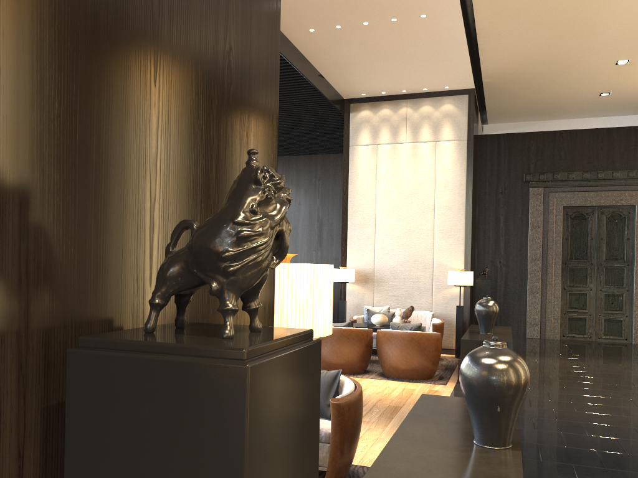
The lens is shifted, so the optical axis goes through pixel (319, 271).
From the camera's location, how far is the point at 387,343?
656cm

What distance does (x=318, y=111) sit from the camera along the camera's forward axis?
30.3 ft

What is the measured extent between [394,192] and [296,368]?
8537 mm

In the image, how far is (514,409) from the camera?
2.42m

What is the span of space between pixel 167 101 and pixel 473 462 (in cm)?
194

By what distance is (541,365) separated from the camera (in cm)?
781

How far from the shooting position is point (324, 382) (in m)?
3.58

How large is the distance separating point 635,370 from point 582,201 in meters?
4.31

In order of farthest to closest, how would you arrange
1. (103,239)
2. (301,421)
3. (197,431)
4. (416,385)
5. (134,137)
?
(416,385)
(134,137)
(103,239)
(301,421)
(197,431)

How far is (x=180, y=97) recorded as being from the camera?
0.96 m

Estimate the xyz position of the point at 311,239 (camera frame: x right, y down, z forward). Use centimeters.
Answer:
(-18, -73, 1268)

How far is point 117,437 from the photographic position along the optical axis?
63 cm

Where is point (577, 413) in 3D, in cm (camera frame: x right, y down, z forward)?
(241, 133, 516)

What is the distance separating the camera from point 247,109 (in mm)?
1199

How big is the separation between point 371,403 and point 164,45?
15.9 feet

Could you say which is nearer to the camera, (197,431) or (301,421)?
(197,431)

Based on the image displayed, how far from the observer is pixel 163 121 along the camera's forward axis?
91 cm

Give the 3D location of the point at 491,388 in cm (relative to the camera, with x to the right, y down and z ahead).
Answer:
(75, 51, 239)

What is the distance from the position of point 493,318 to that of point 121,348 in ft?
22.5

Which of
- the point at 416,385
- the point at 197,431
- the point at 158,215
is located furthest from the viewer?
the point at 416,385

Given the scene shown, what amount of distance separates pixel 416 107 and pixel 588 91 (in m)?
3.00

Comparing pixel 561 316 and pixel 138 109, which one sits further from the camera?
pixel 561 316

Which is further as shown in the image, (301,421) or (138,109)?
(138,109)
